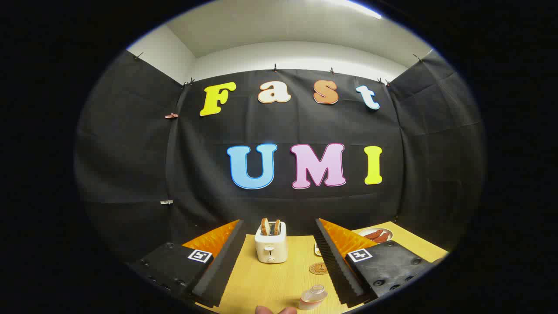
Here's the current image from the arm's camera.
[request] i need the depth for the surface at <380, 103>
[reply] Approximately 89.7 centimetres
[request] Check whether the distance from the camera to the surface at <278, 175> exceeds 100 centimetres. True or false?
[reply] False
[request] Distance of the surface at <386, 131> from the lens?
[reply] Approximately 87.4 centimetres
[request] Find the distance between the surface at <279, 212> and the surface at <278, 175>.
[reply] Approximately 25.0 centimetres
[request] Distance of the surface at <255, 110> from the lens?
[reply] Approximately 84.1 centimetres
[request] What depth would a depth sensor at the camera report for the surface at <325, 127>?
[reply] Approximately 85.1 centimetres
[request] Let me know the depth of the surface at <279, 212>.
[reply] Approximately 79.4 centimetres
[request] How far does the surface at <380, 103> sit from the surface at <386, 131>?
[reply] Approximately 30.2 centimetres
